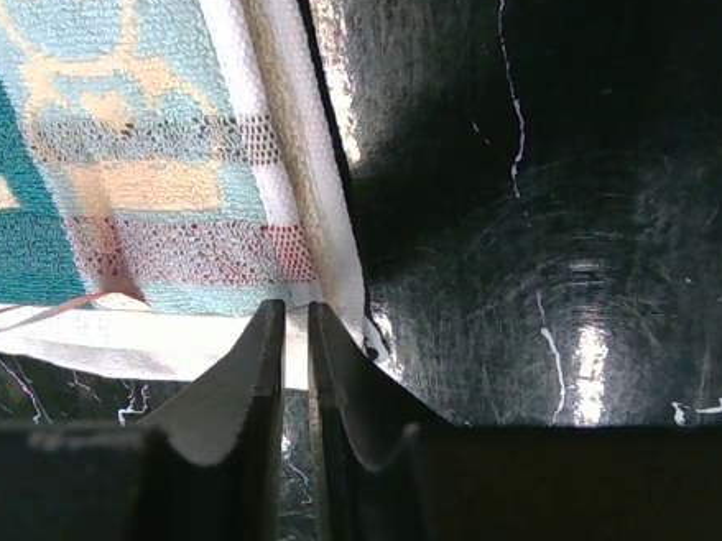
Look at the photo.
How far back from the lens is pixel [571, 383]?
[A] 10.3cm
[B] 14.9cm
[C] 21.5cm
[D] 7.1cm
[B]

Give me the range from the camera to pixel [459, 92].
[A] 6.8cm
[B] 11.6cm
[B]

Verify: pixel [64, 336] has smaller depth from the camera than pixel [319, 78].
[A] No
[B] Yes
[A]

checking depth order, pixel [41, 525] or pixel [336, 219] nearer the camera?
[A] pixel [336, 219]
[B] pixel [41, 525]
[B]

